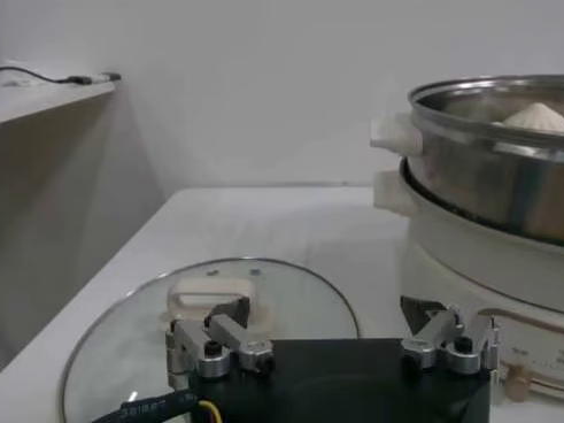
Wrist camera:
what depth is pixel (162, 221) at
650 millimetres

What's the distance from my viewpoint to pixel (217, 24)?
637 millimetres

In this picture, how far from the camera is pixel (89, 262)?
894 millimetres

